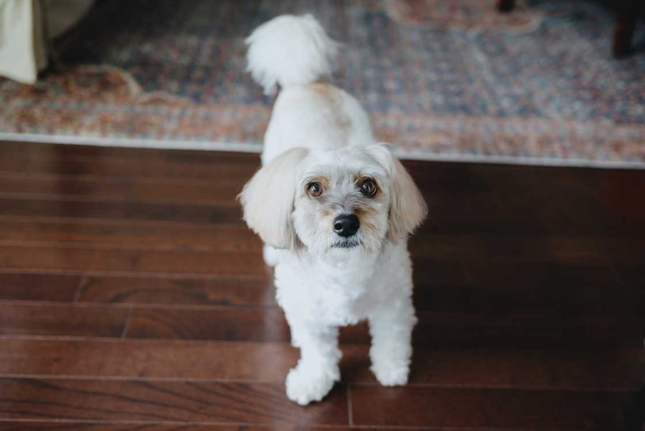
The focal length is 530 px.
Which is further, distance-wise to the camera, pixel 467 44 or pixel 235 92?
pixel 467 44

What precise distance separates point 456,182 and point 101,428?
161cm

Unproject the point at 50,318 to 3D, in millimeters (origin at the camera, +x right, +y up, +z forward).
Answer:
(-844, -321, 1633)

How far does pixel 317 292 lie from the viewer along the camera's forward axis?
1.29 m

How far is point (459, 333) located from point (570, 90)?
191cm

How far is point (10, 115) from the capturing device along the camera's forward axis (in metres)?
2.48

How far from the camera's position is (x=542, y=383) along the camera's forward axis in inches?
59.3

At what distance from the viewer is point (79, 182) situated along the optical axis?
2.17 meters

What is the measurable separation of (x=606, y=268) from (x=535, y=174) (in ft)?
1.90

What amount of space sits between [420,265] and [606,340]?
2.04 ft

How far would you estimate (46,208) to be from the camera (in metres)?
2.03

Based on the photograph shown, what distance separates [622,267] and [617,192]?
48 cm

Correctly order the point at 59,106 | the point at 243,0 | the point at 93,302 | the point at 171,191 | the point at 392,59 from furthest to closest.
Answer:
1. the point at 243,0
2. the point at 392,59
3. the point at 59,106
4. the point at 171,191
5. the point at 93,302

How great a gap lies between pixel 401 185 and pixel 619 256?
3.93 ft

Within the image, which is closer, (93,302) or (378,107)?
(93,302)

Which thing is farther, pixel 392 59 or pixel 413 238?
pixel 392 59

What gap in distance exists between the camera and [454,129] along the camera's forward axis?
257cm

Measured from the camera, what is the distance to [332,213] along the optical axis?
1.13m

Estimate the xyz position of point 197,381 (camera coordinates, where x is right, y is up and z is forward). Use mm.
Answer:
(-353, -468, 1483)

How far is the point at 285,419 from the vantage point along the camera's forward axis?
4.64 feet

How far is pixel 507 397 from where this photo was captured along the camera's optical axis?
4.83ft

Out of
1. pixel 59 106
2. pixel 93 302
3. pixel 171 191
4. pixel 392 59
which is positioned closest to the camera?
pixel 93 302

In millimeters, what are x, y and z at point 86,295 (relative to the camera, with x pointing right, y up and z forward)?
(-765, -260, 1706)
